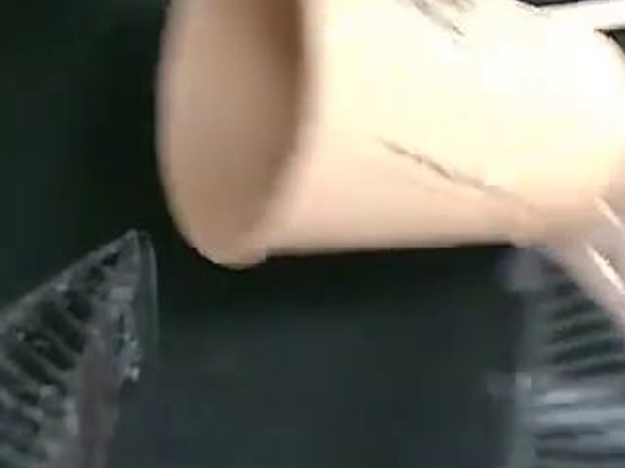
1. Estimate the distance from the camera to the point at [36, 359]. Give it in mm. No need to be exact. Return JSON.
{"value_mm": 104}
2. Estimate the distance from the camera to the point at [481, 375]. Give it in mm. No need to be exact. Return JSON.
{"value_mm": 239}
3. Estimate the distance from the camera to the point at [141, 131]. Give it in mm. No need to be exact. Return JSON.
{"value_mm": 201}
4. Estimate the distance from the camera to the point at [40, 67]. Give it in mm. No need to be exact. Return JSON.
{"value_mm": 191}
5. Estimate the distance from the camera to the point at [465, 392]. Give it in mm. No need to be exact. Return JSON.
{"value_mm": 237}
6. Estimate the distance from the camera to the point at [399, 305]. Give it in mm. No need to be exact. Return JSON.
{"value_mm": 229}
